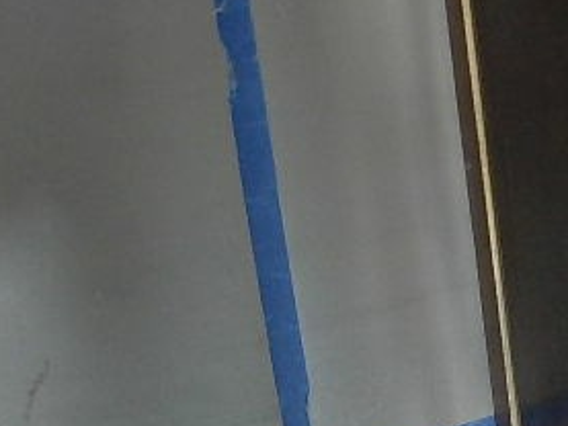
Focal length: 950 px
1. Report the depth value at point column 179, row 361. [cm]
27.7 cm
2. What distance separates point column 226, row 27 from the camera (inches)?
10.4 in
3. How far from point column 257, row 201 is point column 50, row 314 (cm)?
6.4 cm
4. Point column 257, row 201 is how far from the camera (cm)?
27.5 cm
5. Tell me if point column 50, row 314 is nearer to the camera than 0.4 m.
yes
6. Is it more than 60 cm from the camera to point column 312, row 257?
no
